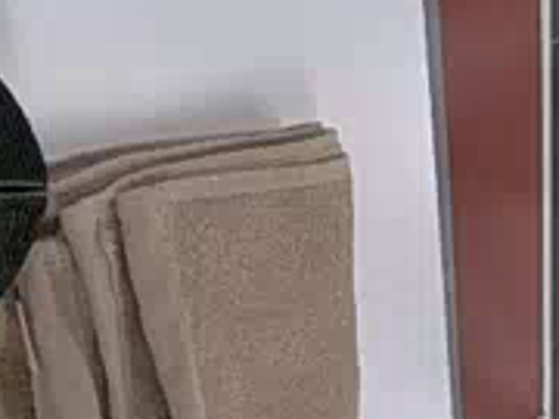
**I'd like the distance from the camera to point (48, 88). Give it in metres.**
0.26m

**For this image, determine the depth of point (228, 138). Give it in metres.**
0.31m

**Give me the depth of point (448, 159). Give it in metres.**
2.39m

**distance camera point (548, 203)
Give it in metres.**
3.09m

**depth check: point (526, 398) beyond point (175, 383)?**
yep

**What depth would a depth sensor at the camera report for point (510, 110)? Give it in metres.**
2.71m

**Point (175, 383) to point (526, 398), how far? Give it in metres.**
3.34m

